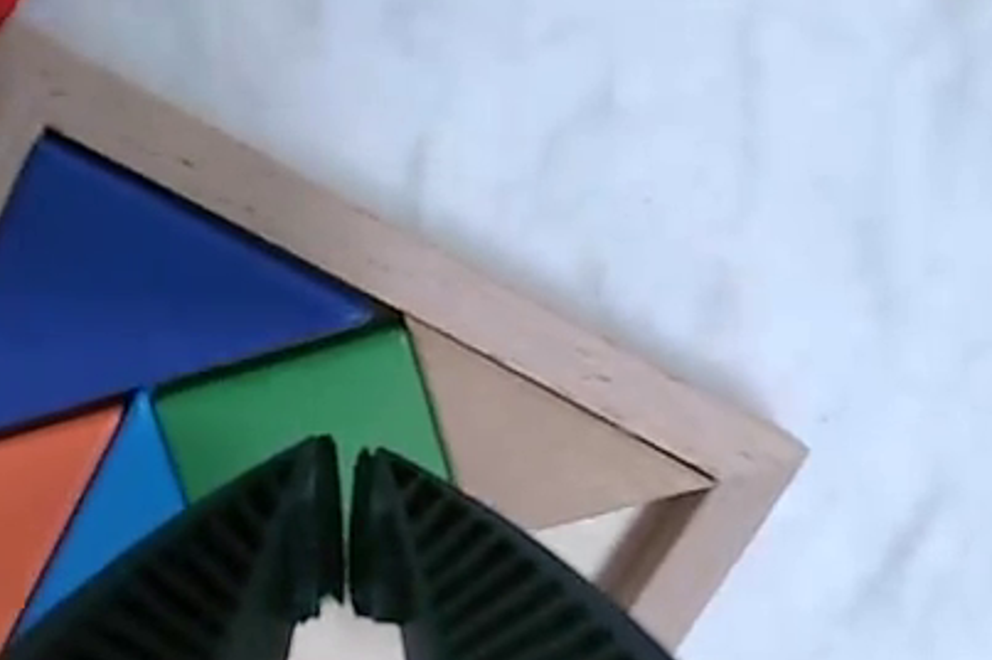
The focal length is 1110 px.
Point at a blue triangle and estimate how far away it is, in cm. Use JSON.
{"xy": [109, 289], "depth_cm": 15.9}
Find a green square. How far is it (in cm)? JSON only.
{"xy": [355, 387], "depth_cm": 16.3}
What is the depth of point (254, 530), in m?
0.11
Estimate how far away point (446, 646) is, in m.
0.10
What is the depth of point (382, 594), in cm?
11.7
